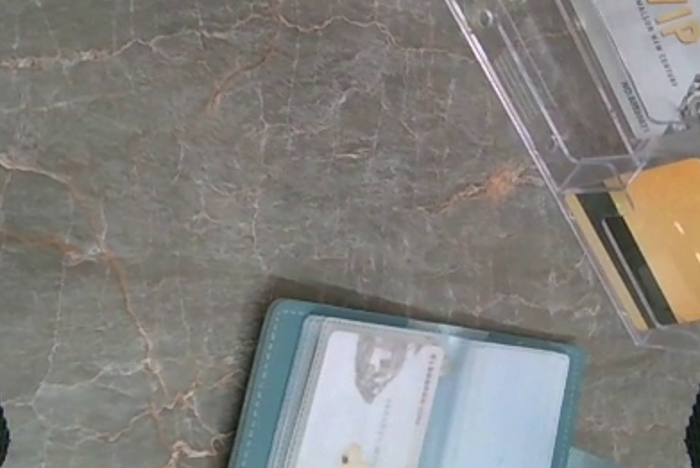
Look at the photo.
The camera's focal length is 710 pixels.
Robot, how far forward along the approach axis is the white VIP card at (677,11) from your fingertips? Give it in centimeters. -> 17.7
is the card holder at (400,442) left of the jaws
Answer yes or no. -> No.
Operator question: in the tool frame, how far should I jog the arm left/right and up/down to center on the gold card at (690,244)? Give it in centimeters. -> 14.4 right, 9.2 down
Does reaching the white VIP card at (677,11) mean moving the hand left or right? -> right
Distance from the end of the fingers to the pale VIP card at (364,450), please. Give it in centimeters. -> 15.4
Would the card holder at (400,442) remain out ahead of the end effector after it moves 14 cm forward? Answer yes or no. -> No.
